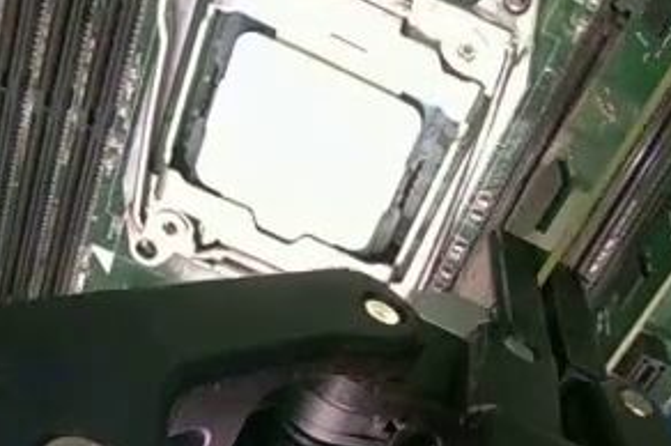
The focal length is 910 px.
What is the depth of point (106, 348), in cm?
8.4
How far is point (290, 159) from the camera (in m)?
0.204
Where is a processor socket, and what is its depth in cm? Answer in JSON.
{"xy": [329, 104], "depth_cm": 19.6}
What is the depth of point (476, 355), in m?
0.122
